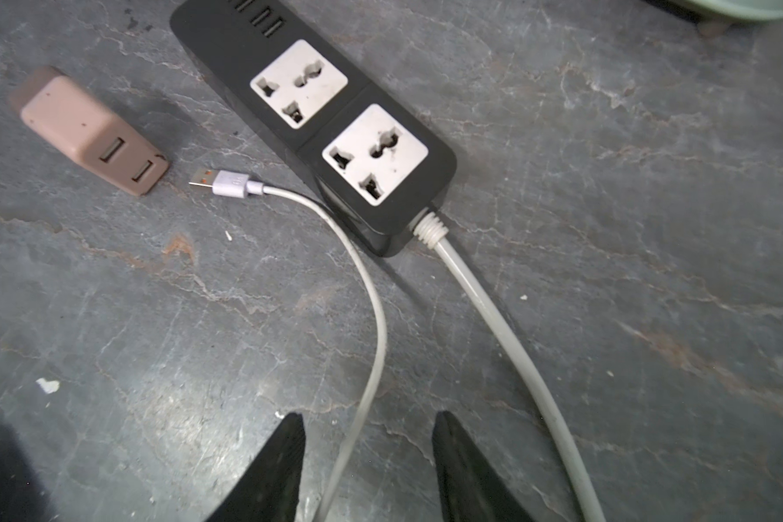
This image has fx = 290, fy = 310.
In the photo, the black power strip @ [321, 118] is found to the left of the gripper.
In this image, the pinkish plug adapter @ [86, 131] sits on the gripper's left.
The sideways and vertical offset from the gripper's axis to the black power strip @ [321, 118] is 0.9 in left and 3.2 in up.
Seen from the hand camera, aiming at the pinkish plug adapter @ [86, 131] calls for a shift up.
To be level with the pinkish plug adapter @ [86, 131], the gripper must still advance 2.7 in.
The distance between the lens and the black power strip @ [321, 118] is 5.1 in.
